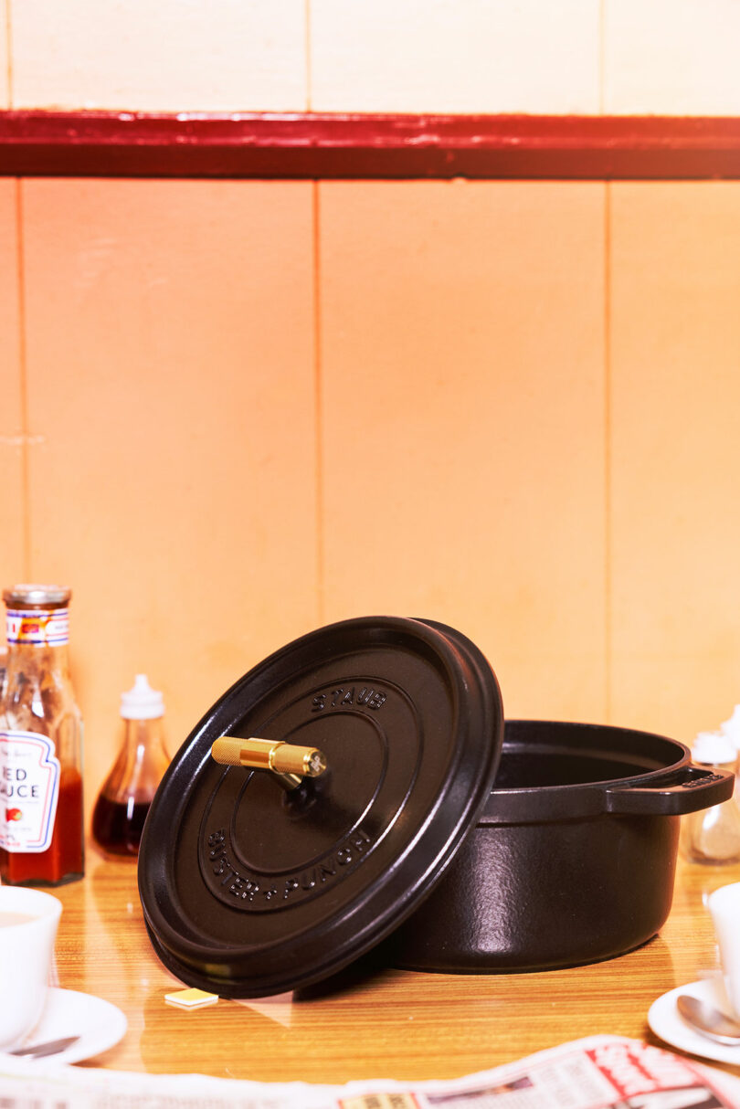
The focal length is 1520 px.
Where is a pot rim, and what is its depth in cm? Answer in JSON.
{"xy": [580, 791], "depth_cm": 91.1}
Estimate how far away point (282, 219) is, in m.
1.30
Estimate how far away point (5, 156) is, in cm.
126.9
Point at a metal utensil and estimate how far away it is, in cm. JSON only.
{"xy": [46, 1047], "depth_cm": 83.2}
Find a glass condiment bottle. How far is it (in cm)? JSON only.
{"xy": [132, 772], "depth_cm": 119.5}
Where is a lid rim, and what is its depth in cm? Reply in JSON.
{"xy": [382, 886], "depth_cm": 85.7}
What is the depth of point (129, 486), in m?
1.30
